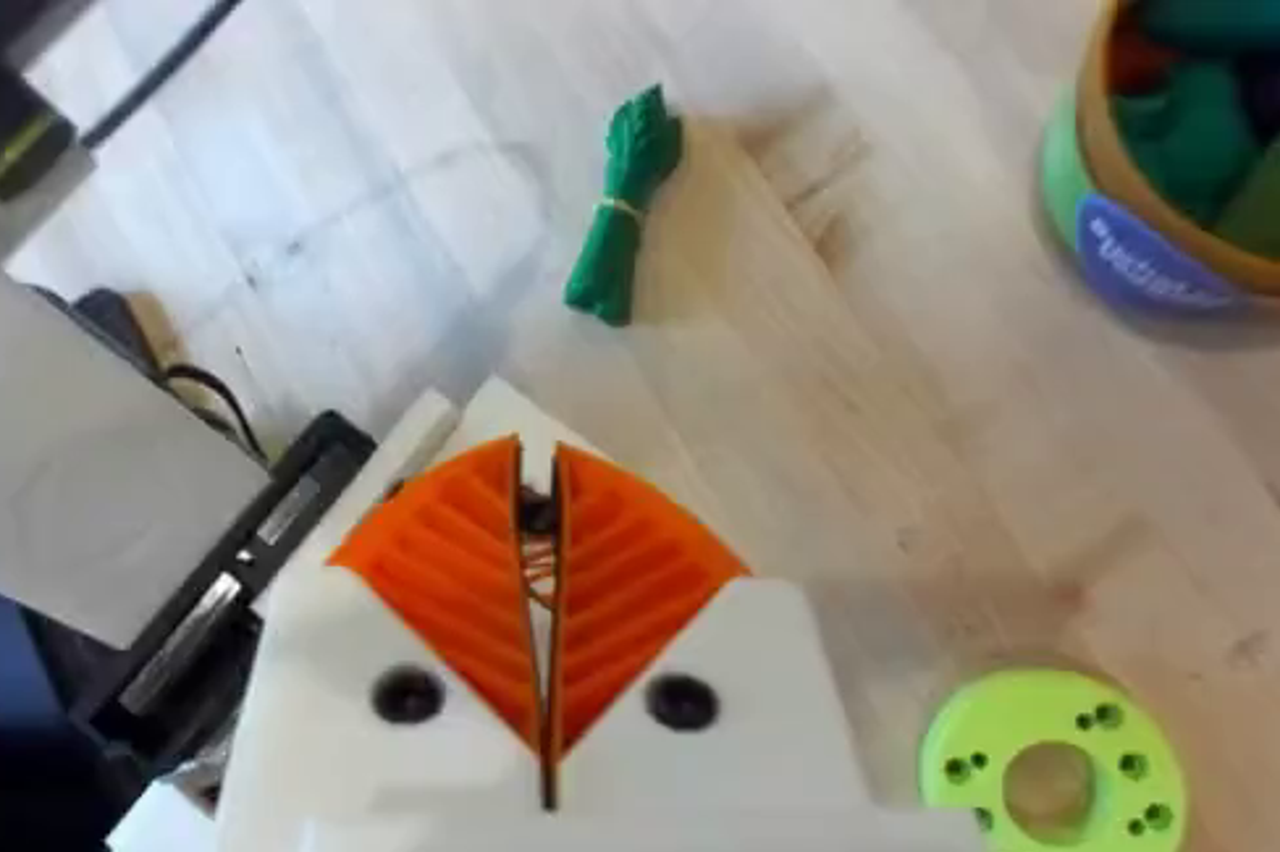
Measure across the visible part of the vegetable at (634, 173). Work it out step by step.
True size ≈ 10.3 cm
Opposite edges: (597, 317), (658, 86)
Size in pixels = √((658 - 597)² + (317 - 86)²) = 239 px
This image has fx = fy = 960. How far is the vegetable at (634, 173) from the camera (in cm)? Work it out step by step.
Depth = focal length · true size / size in pixels = 960 · 10.3 / 239 = 41.4 cm
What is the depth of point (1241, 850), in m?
0.358
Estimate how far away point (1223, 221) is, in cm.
34.7
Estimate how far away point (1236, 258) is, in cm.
29.1
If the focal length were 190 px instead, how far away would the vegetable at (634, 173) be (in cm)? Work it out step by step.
Depth = focal length · true size / size in pixels = 190 · 10.3 / 239 = 8.2 cm
